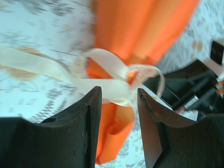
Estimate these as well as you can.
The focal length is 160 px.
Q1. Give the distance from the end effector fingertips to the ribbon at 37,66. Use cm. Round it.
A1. 14 cm

